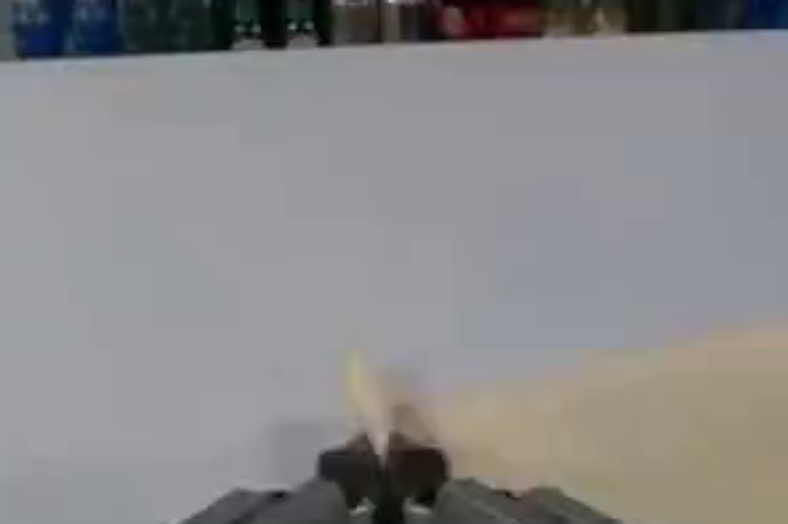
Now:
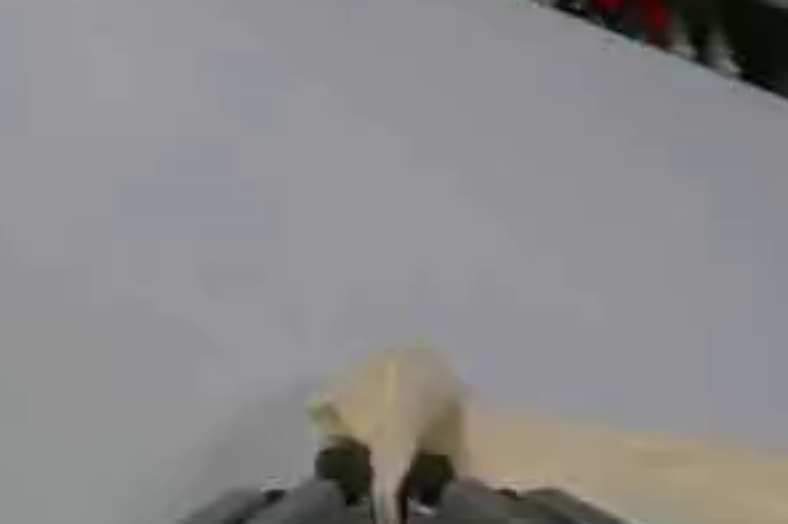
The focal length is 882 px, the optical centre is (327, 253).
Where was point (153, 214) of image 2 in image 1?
out of view
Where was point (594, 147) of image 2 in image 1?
[504, 271]
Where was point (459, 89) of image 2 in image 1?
[296, 269]
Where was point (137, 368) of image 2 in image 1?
out of view
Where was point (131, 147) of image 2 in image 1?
out of view
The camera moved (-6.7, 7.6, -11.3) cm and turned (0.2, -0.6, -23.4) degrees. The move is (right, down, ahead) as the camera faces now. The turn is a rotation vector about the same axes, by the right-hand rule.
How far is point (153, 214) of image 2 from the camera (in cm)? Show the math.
Same point in image 1: out of view, so can't triangulate
Estimated depth ~ 26.6 cm
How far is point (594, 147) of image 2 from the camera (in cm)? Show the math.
Same point in image 1: (504, 271)
Lens distortion: small
Corrected for the turn = (504, 271) rotated by (-0.2, 0.6, 23.4) degrees = (491, 345)
Shift in y = 345 - 147 = 198 px
Pixels from centre = 345 - 253 = 92 px
Depth = (focal length * move down - pixels from centre * move ahead) / shift = (882 * 7.6 - 92 * (-11.3)) / 198 = (6703.2 - (-1039.6)) / 198 = 7742.8 / 198 = 39.1 cm
